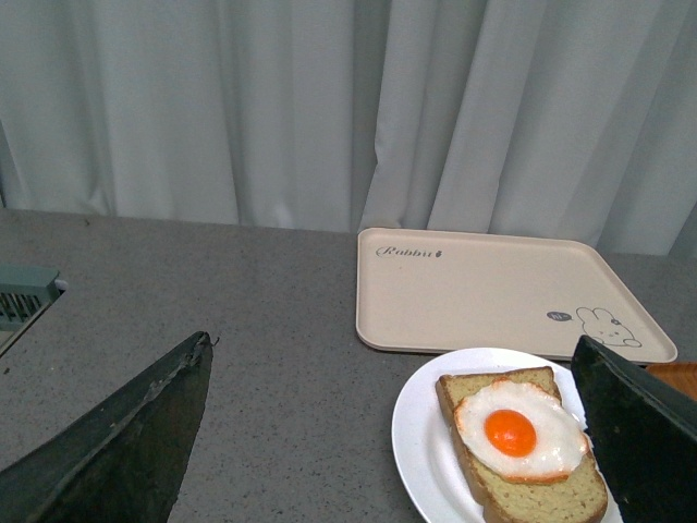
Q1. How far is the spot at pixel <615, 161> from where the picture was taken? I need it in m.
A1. 0.632 m.

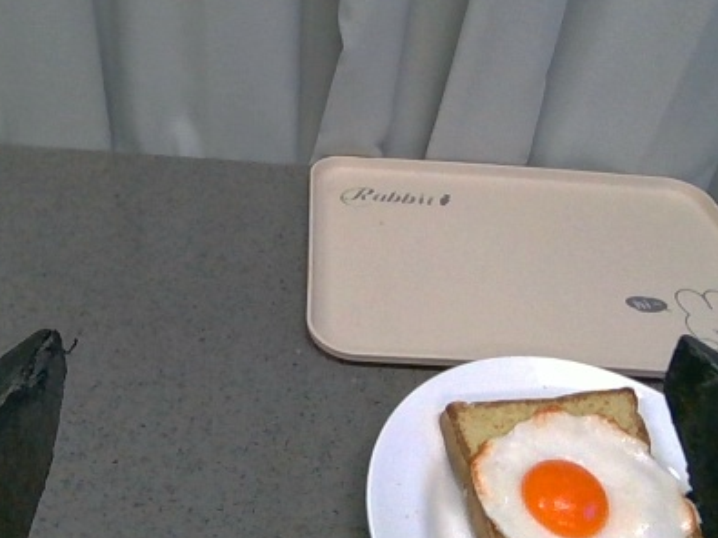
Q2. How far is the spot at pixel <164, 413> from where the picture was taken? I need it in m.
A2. 0.435 m.

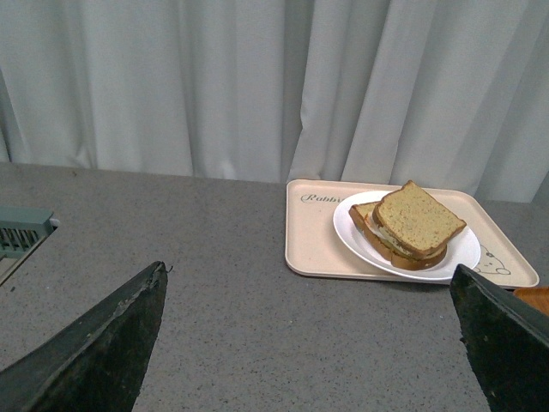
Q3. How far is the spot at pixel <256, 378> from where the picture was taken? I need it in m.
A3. 0.354 m.

